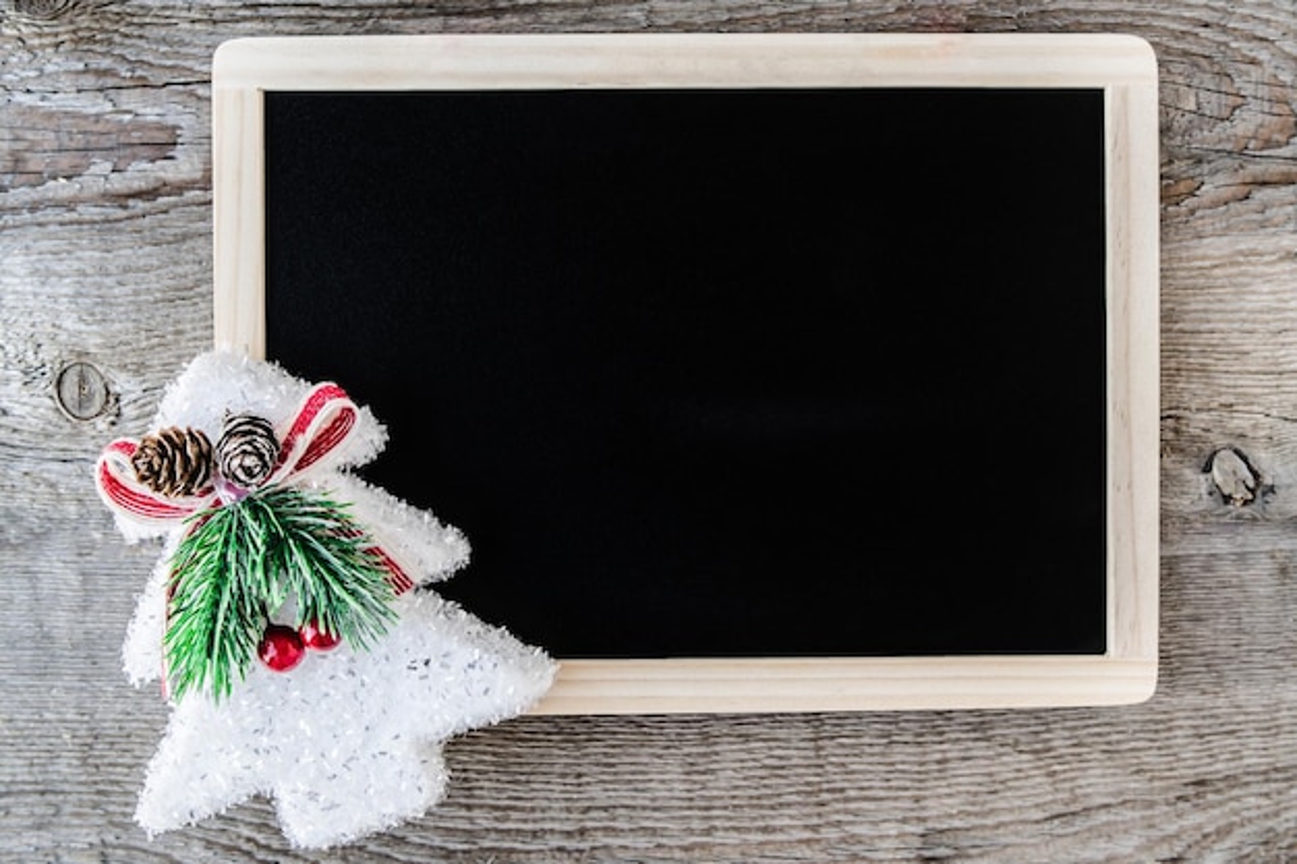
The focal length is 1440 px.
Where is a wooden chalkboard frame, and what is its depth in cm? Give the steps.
Position in the image: (786, 69)
Edges: (231, 44), (1150, 516)
Size in pixels = √((1150 - 231)² + (516 - 44)²) = 1033 px
Real size ≈ 32.3 cm
Depth = focal length × real size / size in pixels = 1440 × 32.3 / 1033 = 45.0 cm
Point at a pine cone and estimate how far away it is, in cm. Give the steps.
Position in the image: (173, 461)
Edges: (131, 465), (210, 458)
Size in pixels = √((210 - 131)² + (465 - 458)²) = 79 px
Real size ≈ 2.2 cm
Depth = focal length × real size / size in pixels = 1440 × 2.2 / 79 = 40.1 cm
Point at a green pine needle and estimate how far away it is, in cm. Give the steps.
Position in the image: (264, 581)
Edges: (166, 630), (367, 537)
Size in pixels = √((367 - 166)² + (630 - 537)²) = 221 px
Real size ≈ 6.3 cm
Depth = focal length × real size / size in pixels = 1440 × 6.3 / 221 = 41.0 cm
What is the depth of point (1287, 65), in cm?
47.2
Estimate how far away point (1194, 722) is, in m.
0.476
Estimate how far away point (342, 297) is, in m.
0.447
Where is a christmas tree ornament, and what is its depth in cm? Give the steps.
Position in the image: (295, 612)
Edges: (191, 363), (386, 827)
Size in pixels = √((386 - 191)² + (827 - 363)²) = 503 px
Real size ≈ 14.9 cm
Depth = focal length × real size / size in pixels = 1440 × 14.9 / 503 = 42.7 cm
